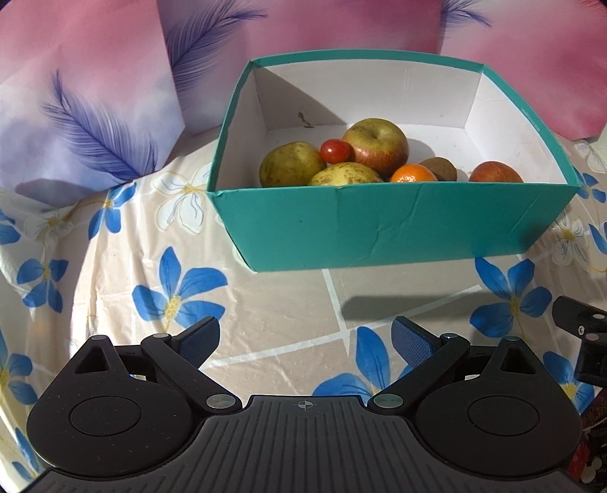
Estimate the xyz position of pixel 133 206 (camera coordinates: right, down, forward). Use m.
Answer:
(-0.214, -0.055, 0.307)

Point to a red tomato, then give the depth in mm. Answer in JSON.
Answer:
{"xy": [335, 151], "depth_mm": 237}

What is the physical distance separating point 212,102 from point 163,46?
0.373 feet

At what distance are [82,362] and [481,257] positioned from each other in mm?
295

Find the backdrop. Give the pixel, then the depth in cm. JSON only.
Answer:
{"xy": [95, 95], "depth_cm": 23.0}

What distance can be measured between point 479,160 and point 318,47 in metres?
0.258

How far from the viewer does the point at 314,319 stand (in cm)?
22.4

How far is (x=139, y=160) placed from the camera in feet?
1.029

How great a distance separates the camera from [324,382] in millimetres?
199

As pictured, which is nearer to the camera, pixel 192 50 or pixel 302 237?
pixel 302 237

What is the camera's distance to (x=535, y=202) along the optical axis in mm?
153

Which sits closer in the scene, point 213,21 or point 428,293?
point 428,293

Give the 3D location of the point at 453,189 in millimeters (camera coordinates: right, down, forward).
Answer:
(88, -36, 147)

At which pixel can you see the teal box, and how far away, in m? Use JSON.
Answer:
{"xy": [379, 228], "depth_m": 0.185}

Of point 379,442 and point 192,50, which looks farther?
point 192,50

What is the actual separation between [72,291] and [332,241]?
12.39 inches

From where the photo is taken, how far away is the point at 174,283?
25.2 centimetres

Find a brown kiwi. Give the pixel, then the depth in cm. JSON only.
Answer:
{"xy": [442, 168], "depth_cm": 23.7}

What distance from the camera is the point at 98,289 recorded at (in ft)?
0.838

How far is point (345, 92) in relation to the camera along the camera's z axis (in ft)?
0.966

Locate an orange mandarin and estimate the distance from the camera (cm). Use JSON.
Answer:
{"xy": [414, 173], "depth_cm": 20.7}

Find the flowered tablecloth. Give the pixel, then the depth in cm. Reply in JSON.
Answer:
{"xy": [114, 266], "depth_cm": 26.8}

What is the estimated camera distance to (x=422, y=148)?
306mm
